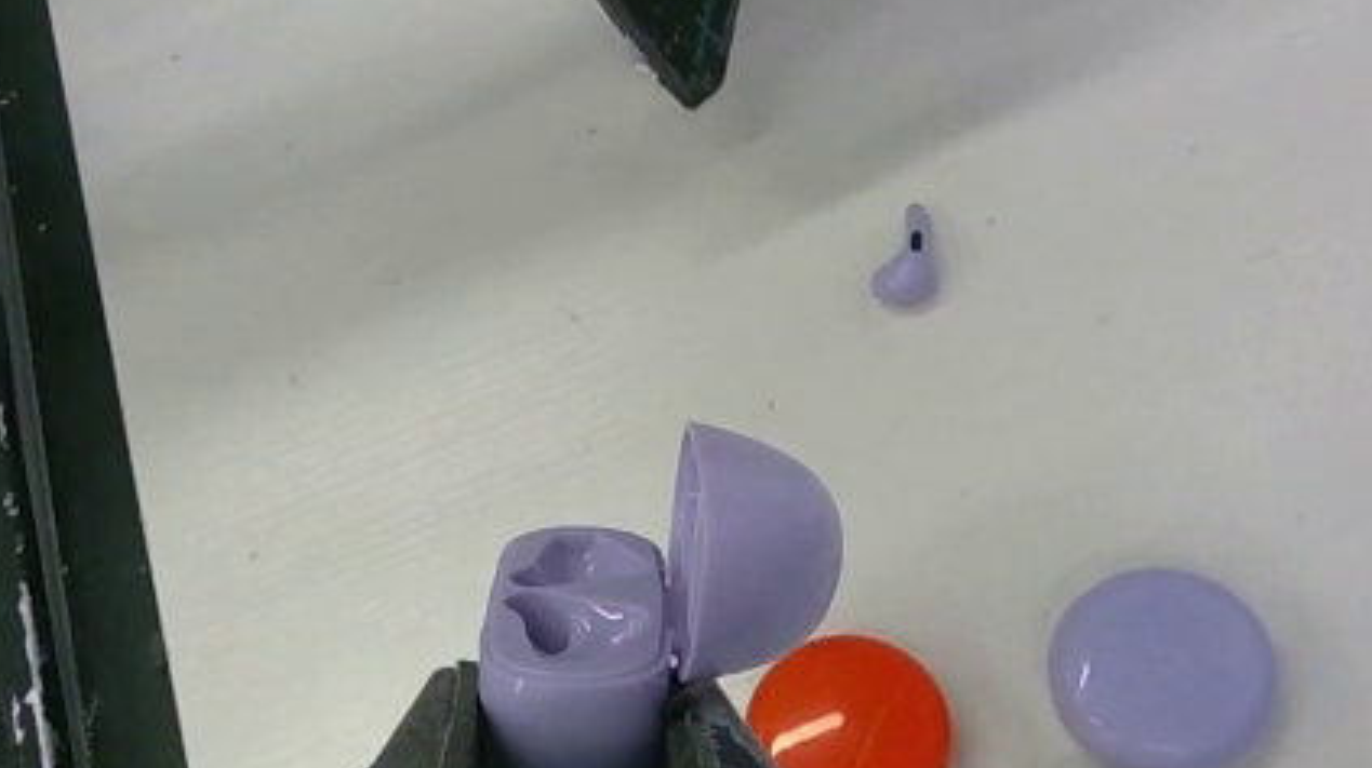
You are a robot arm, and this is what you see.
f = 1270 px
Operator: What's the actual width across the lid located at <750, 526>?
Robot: It's about 0.7 inches across.
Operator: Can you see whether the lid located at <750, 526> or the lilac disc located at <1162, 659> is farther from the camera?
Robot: The lilac disc is the more distant one.
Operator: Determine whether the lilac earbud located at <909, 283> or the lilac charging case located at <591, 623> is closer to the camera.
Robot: Should be the lilac charging case.
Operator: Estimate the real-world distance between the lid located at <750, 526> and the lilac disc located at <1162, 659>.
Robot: ~7.7 inches
